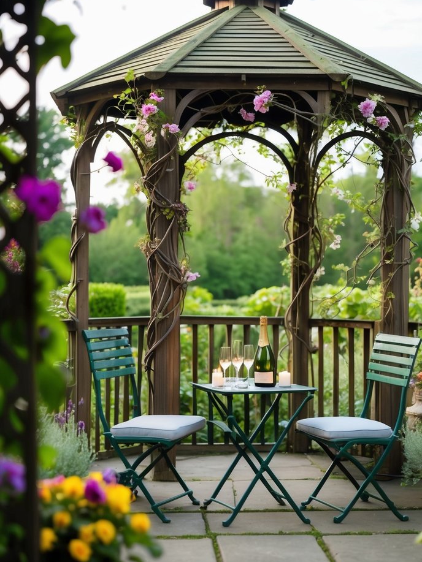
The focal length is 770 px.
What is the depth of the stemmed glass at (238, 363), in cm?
473.8
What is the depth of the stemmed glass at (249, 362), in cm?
474.6
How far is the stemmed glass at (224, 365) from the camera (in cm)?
477.7
